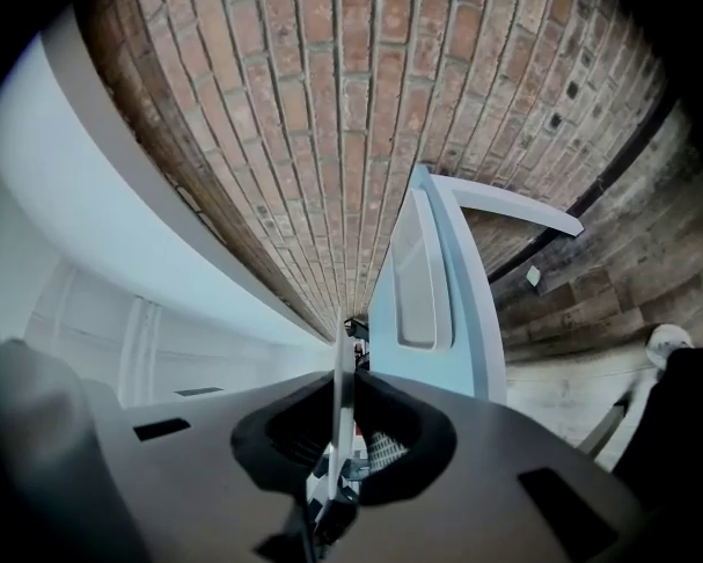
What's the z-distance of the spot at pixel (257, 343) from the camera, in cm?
Looks like 359.5 centimetres.
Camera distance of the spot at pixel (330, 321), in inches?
Depth: 81.7 inches.
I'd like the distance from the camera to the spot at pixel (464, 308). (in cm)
Somewhere near 22.2 centimetres.
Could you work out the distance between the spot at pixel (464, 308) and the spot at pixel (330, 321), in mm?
Straight line: 1951 millimetres.
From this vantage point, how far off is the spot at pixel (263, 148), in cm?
I'd estimate 33.7 centimetres.
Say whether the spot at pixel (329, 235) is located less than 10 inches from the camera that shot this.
No.
